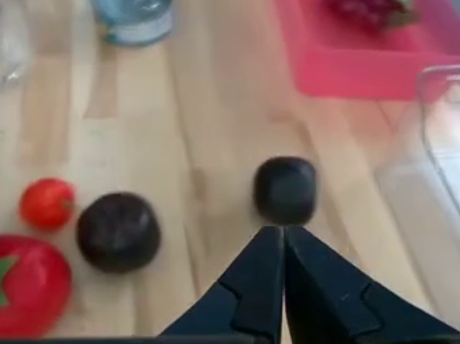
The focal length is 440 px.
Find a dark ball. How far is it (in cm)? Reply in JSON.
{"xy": [285, 179], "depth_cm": 32.9}
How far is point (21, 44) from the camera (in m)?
0.410
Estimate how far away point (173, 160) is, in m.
0.388
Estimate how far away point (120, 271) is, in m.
0.295
